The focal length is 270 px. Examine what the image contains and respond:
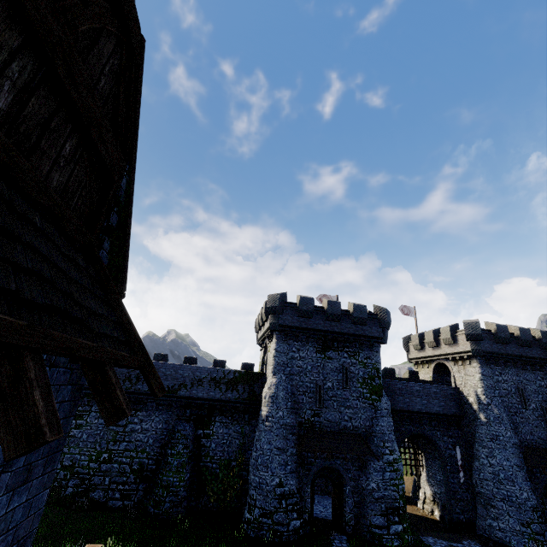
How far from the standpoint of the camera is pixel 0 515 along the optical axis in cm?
250

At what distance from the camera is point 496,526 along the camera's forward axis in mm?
21516

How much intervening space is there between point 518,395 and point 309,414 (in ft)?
66.9

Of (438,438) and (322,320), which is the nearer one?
(322,320)

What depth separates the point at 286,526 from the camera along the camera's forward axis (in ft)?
59.6

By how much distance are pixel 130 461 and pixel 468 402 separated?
1209 inches

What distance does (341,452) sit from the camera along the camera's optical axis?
20469 millimetres

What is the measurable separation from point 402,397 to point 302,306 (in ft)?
45.0

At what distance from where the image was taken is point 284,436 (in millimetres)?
20453

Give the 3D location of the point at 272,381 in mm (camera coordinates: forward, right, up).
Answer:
(22359, -105, -8839)

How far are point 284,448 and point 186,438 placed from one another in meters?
7.92

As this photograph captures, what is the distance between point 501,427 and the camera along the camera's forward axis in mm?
23766

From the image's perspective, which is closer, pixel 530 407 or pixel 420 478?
pixel 530 407

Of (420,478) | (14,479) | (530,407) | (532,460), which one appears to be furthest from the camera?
(420,478)

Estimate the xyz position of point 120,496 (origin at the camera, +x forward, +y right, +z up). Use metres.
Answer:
(20.53, -11.45, -16.71)

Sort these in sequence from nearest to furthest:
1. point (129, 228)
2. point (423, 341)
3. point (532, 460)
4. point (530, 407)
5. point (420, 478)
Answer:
point (129, 228), point (532, 460), point (530, 407), point (420, 478), point (423, 341)

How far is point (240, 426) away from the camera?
925 inches

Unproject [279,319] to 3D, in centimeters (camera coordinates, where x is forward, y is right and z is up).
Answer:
(2395, 56, -400)

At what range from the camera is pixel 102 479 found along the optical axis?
20.7m

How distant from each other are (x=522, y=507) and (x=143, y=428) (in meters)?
30.4

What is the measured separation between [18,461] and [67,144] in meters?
3.15

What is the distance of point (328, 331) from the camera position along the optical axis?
2430 cm

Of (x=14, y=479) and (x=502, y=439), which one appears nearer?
(x=14, y=479)
